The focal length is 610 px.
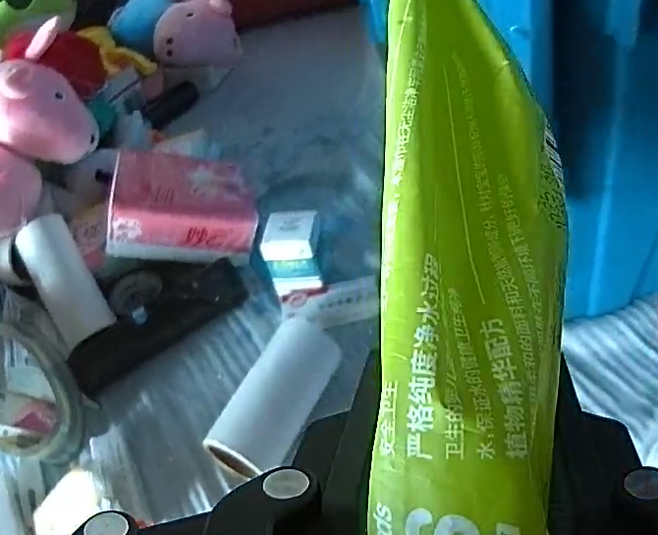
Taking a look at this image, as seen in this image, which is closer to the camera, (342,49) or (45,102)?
(45,102)

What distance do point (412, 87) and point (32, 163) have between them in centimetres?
44.6

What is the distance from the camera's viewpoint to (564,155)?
0.900 feet

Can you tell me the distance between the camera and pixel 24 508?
1.162 ft

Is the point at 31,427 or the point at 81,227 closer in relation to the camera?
the point at 31,427

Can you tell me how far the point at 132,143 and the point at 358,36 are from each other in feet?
1.127

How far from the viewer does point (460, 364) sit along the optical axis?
0.257 feet

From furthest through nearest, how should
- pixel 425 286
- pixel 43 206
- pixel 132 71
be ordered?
pixel 132 71
pixel 43 206
pixel 425 286

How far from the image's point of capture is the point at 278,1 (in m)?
0.798

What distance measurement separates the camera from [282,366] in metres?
0.359

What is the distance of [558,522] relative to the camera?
74 millimetres

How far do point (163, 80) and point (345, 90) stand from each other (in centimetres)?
23.3

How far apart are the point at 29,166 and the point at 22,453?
0.715 feet

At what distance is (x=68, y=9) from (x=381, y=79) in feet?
1.364

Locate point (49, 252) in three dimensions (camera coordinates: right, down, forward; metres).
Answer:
(-0.213, -0.006, 0.424)

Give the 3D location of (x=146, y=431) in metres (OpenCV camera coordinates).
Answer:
(-0.128, 0.112, 0.394)

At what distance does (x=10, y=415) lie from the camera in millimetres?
359

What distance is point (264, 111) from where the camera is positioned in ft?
2.154

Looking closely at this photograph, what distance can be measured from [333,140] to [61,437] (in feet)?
1.234

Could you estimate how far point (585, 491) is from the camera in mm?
76

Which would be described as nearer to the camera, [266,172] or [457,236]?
[457,236]

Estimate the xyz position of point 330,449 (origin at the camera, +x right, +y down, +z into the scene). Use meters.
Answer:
(-0.001, 0.029, 0.093)

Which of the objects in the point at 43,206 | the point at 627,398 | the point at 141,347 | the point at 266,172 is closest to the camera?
the point at 627,398
